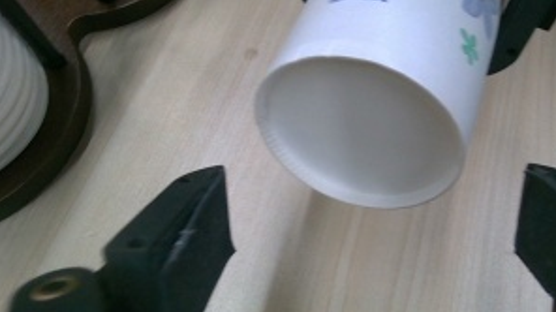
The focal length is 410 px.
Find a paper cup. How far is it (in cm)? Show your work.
Pixel: (369, 93)
Opposite edges: (288, 37), (482, 86)
Span in pixels = sqrt((482 - 288)**2 + (86 - 37)**2) = 200 px
True span ~ 4.7 cm
Distance = focal length * true span / span in pixels = 410 * 4.7 / 200 = 9.6 cm
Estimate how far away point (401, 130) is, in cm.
9.6
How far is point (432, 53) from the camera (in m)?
0.087
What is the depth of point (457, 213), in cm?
16.9
